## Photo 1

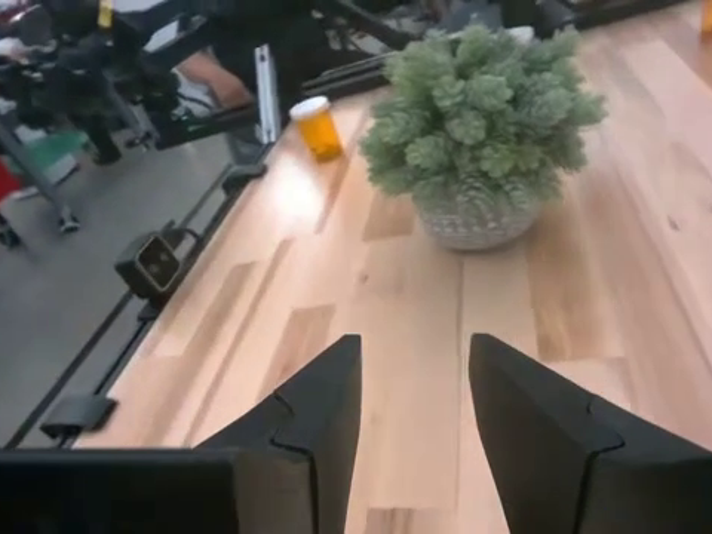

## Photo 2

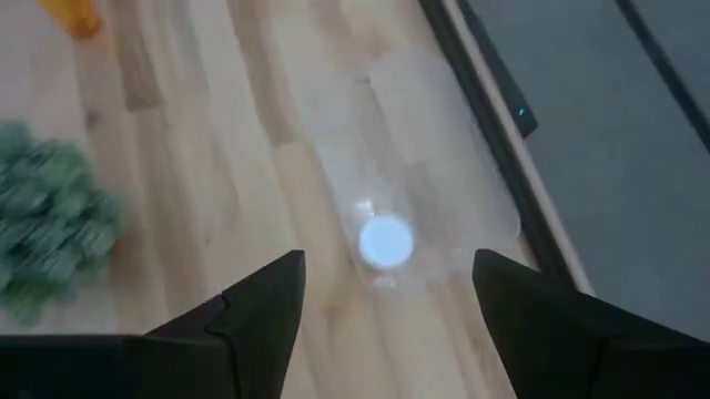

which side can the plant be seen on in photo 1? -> right
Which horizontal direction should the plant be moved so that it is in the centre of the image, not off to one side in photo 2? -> right
